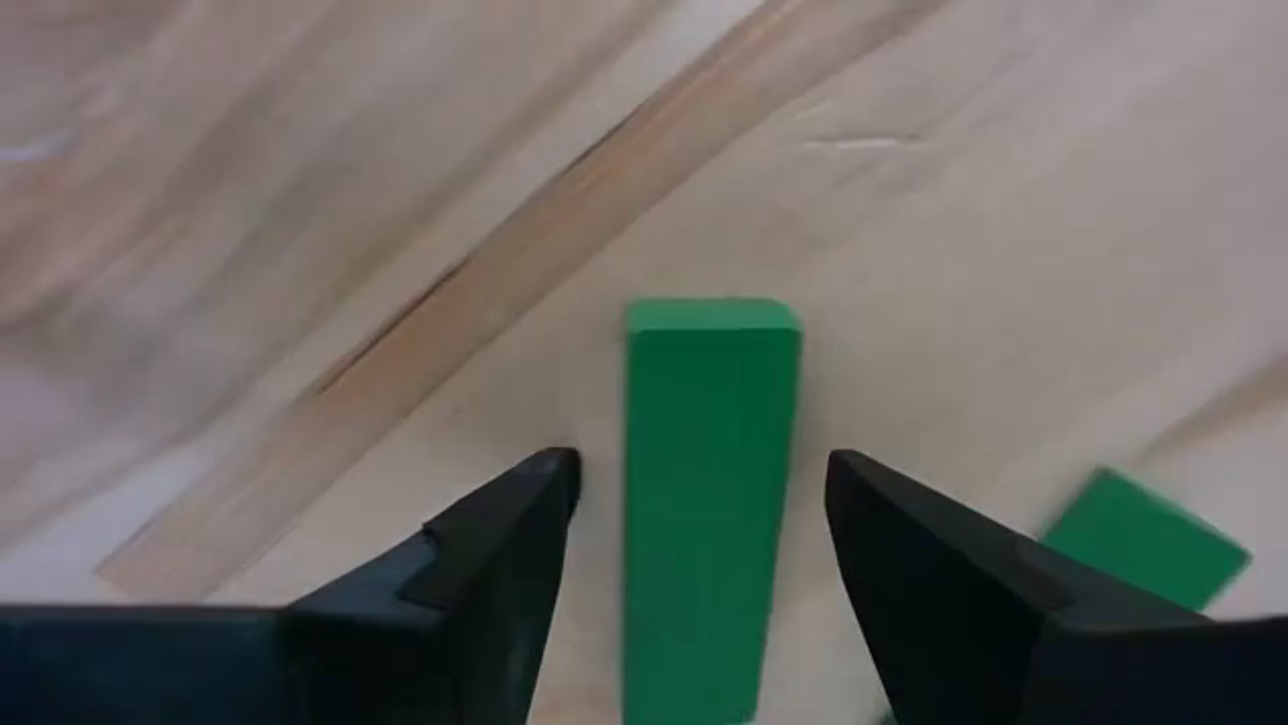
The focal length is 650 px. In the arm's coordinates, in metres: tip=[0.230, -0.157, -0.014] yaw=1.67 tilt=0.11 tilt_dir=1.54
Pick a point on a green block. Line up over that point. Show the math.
Green block: pixel (713, 353)
Spot straight below the gripper: (709, 482)
Gap right in the picture: about -0.002 m
Gap up in the picture: about 0.025 m
Picture right, in the arm's axes = (cos(yaw), sin(yaw)) = (cos(1.67), sin(1.67)) = (-0.099, 0.995)
Picture up, in the arm's axes = (-sin(yaw), cos(yaw)) = (-0.995, -0.099)
Move = gap right * picture right + gap up * picture up = -0.002 * (-0.099, 0.995) + 0.025 * (-0.995, -0.099) = (-0.025, -0.004) m
Goal = tip + move = (0.230, -0.157) + (-0.025, -0.004) = (0.205, -0.161) m
Distance to move = sqrt((-0.025)^2 + (-0.004)^2) = 0.025 m
Lined up already (within 0.02 m)? 0.025 >= 0.02, so no
